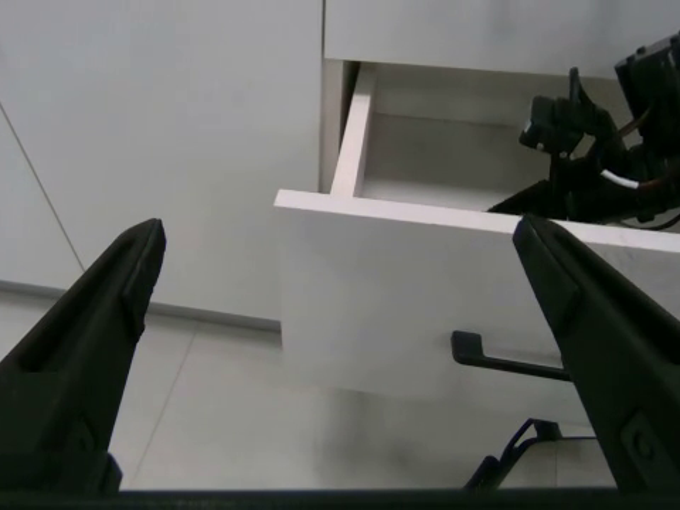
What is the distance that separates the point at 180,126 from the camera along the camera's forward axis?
523mm

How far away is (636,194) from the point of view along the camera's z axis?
1.188 ft

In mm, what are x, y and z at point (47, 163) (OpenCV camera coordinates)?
(-385, -120, 584)

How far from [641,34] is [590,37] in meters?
0.040

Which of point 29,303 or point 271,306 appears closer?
point 271,306

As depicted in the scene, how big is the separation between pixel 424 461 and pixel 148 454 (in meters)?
0.425

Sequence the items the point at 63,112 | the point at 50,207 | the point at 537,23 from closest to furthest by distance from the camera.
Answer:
the point at 537,23
the point at 63,112
the point at 50,207

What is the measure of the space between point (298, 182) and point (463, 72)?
298 millimetres

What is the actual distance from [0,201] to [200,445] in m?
0.471

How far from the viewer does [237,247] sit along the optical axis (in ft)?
2.117

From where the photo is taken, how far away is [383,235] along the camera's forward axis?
0.298 meters

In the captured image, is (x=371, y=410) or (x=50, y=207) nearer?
(x=50, y=207)

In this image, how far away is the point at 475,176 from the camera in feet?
2.047

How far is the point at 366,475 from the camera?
2.262 feet

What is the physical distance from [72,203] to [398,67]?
0.499m

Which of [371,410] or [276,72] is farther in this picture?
[371,410]

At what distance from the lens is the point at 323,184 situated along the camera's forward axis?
558 millimetres

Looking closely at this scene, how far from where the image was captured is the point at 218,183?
22.54 inches

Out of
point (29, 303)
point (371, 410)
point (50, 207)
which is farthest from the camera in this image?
point (29, 303)

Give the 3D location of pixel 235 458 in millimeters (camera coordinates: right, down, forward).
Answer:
(-160, 311, 691)

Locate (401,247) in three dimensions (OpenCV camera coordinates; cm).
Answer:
(3.9, -0.5, 30.3)

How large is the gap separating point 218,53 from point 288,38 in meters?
0.074

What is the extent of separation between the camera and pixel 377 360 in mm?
392
